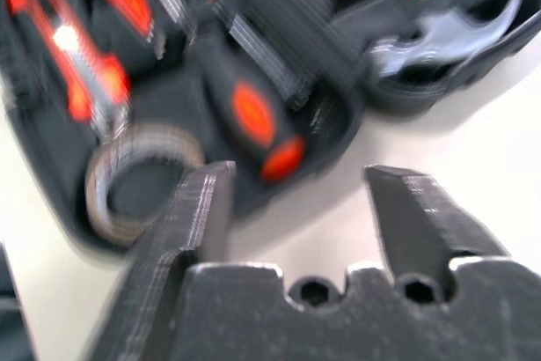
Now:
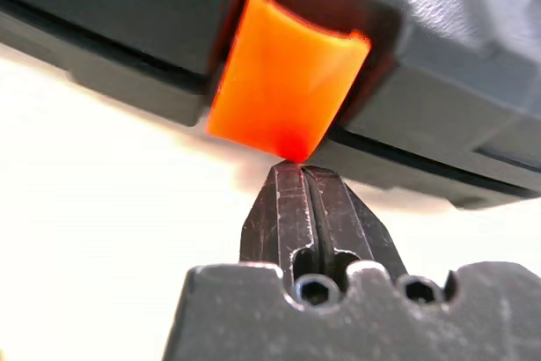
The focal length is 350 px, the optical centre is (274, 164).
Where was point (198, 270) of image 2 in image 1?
on the gripper
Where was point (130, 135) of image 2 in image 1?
[39, 224]
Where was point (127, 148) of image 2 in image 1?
[37, 232]
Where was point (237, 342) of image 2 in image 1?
on the gripper
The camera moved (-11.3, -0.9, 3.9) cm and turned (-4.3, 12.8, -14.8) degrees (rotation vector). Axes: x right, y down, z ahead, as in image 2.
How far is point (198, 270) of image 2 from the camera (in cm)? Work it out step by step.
Same point in image 1: it moves with the camera, so can't triangulate
Depth ≈ 5.1 cm
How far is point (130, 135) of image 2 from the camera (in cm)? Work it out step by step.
Same point in image 1: (39, 224)
Lens distortion: small
Corrected for the turn = (39, 224) rotated by (4.3, -12.8, 14.8) degrees = (-101, 121)
Disparity in x = -101 - 130 = -231 px
Pixels from centre = -101 - 274 = -375 px
Depth = (focal length × move right - pixels from centre × move ahead) / disparity = (350 × (-11.3) - (-375) × 3.9) / (-231) = (-3955 - (-1462.5)) / (-231) = -2492.5 / (-231) = 10.8 cm
